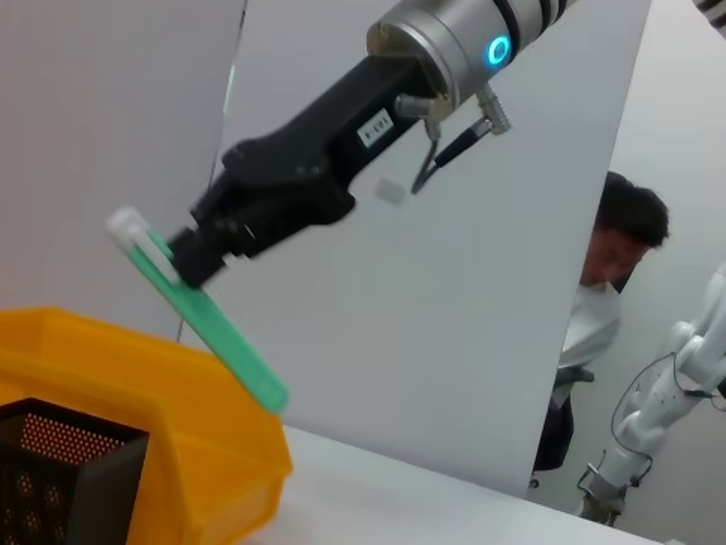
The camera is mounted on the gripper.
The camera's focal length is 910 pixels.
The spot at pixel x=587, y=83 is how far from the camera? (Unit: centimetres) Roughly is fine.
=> 88 cm.
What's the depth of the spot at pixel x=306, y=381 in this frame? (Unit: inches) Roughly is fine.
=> 38 in.
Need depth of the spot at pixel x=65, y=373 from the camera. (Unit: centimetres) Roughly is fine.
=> 51 cm.
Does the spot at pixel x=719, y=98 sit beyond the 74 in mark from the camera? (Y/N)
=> Y.
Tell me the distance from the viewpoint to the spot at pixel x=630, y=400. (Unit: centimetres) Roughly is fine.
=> 207 cm.
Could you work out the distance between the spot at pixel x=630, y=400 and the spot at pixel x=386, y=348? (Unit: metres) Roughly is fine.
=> 1.30 m.
